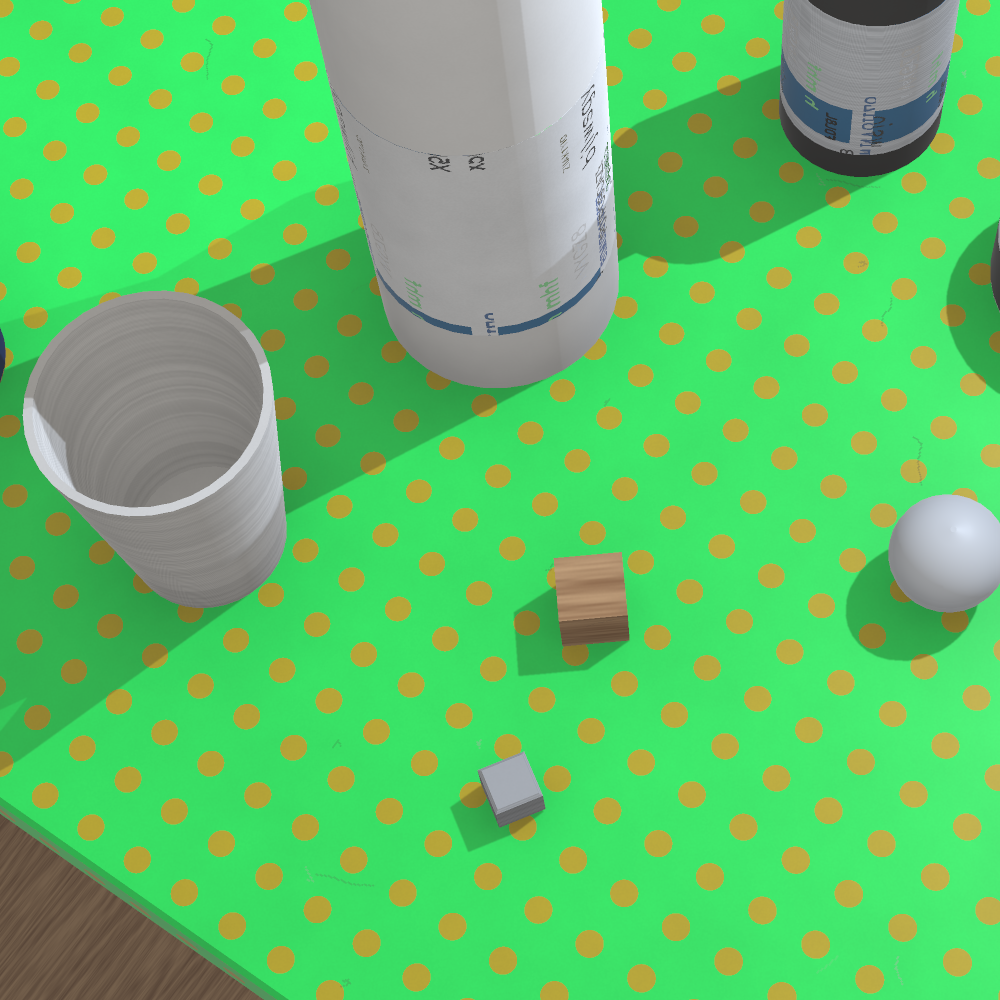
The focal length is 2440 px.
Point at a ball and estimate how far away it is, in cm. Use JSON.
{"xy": [946, 553], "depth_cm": 80.6}
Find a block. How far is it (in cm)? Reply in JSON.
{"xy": [511, 789], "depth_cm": 80.6}
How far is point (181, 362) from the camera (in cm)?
82.2
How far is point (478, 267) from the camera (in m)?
0.808
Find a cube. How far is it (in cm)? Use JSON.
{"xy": [591, 599], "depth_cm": 82.5}
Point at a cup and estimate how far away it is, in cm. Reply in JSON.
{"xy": [165, 438], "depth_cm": 85.8}
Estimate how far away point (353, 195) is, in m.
0.926
